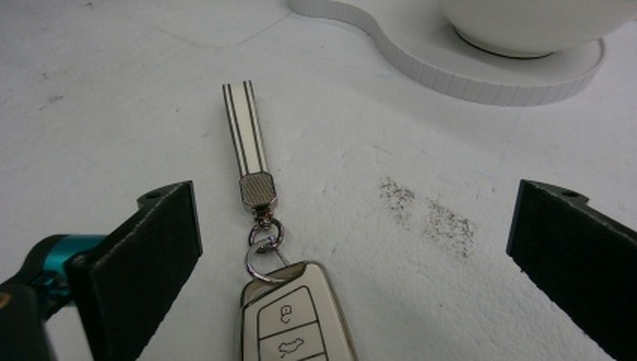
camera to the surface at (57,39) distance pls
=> about 25.9 centimetres
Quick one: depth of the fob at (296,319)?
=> about 11.0 centimetres
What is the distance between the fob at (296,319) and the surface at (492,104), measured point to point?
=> about 18.2 centimetres
